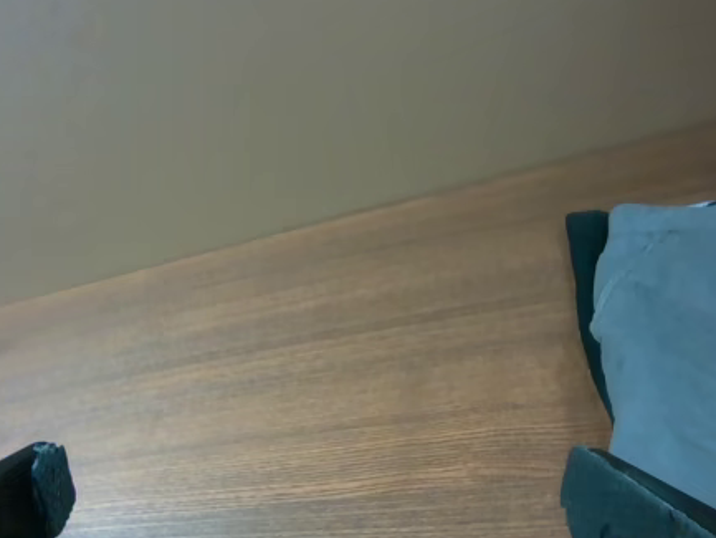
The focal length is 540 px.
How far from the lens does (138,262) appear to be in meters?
0.68

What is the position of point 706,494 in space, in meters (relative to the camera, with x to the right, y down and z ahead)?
(0.138, 0.089, 0.221)

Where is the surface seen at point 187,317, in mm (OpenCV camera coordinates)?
(-177, 50, 543)

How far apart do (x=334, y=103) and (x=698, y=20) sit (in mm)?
347

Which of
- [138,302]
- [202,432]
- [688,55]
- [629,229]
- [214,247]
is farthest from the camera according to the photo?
[214,247]

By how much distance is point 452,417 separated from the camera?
33.4 cm

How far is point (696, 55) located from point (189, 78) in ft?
1.64

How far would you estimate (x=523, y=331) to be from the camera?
1.257 feet

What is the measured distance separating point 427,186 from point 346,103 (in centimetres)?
13.0

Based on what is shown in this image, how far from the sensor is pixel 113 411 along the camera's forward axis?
438 mm

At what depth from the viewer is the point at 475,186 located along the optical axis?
603 mm

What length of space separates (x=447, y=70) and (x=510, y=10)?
2.98 inches

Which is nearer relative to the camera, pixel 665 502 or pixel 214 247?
pixel 665 502

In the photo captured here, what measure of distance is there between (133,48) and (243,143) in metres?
0.15

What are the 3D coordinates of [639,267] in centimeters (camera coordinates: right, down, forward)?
(18.0, -0.1, 35.7)

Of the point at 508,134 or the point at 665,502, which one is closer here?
the point at 665,502

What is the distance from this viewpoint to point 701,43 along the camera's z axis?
53.0cm

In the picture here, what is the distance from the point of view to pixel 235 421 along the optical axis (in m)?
0.39

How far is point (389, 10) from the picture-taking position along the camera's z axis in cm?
51.7

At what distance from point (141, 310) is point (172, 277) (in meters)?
0.07

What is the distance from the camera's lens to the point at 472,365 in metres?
0.37

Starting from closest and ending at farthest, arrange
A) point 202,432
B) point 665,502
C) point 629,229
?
point 665,502, point 202,432, point 629,229
